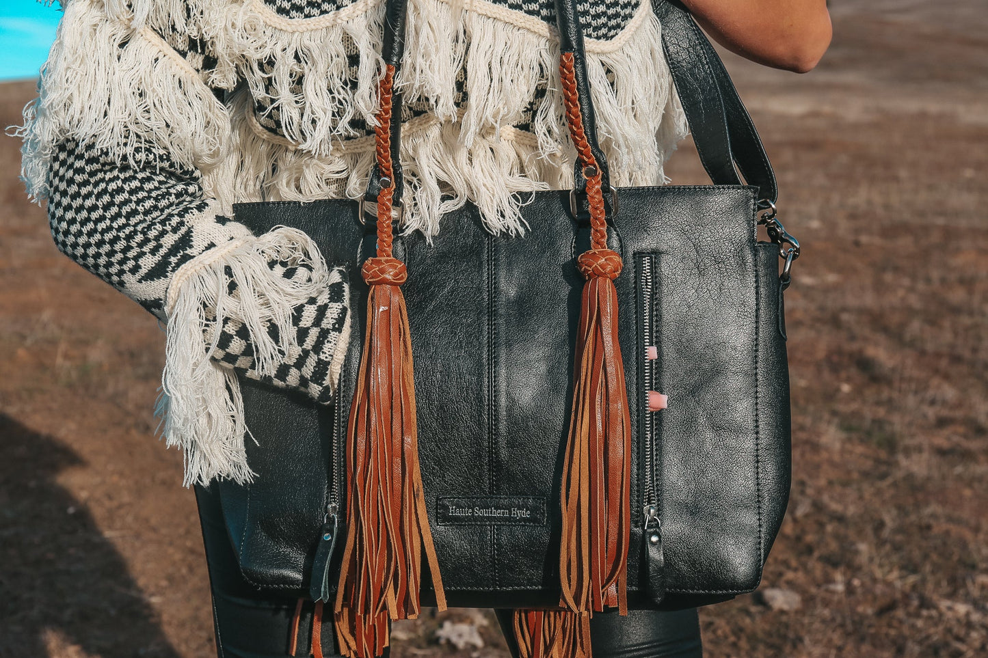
What's the range from the camera to the bag front panel at pixel [530, 387]? Measure in cm. Roughly is fine. Answer: 95 cm
Depth of the point at [662, 338] from the viewer? Measure in cm. Roughly is fine. Answer: 95 cm
What's the 3D distance the brown leather tassel at pixel [595, 416] to the black leather pant at pixel [275, 613]? Measure in cm. Roughly is fine. Answer: 30 cm
What's the distance to the black leather pant at pixel [275, 613] from the camera position? Measure in cm. Roughly is fine. Answer: 101 cm
Give me the depth of the brown leather tassel at pixel [595, 416]. Measure in cm. Roughly is fine. Answer: 93 cm
depth from camera for the silver zipper at pixel [650, 432]
Measure in cm. Roughly is fine. Answer: 96 cm
Is distance camera to the point at [530, 242] smaller than 70 cm? Answer: No
Guess how far the point at [215, 344] is from the lens. Measure in cm. Roughly is fine. Answer: 92 cm
